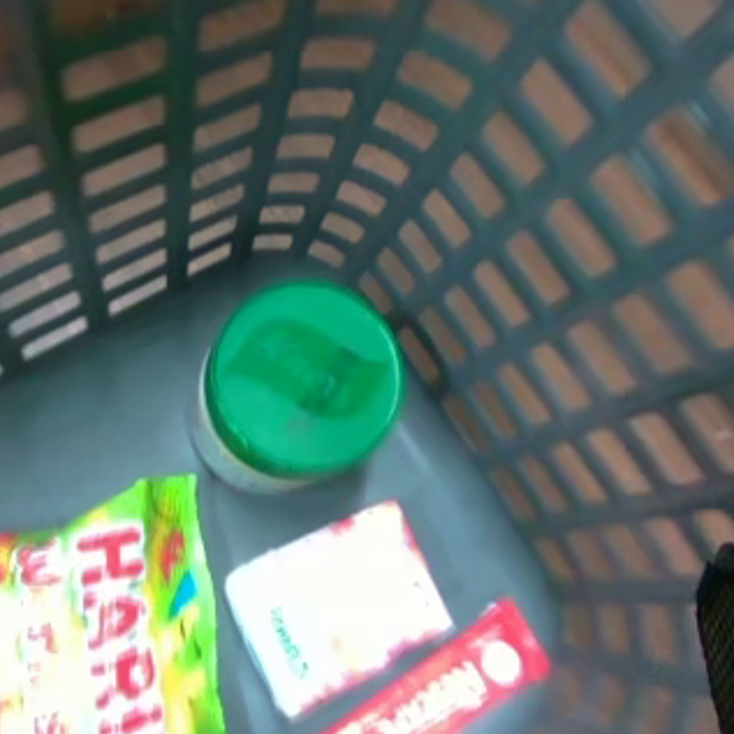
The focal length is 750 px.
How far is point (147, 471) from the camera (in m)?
0.306
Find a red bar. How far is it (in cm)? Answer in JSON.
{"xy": [457, 679], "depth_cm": 30.3}
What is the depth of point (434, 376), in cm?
32.7
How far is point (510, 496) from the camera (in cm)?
31.9
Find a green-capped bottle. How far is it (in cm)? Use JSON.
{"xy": [299, 376], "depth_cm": 25.3}
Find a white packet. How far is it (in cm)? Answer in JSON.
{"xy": [334, 596], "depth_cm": 29.0}
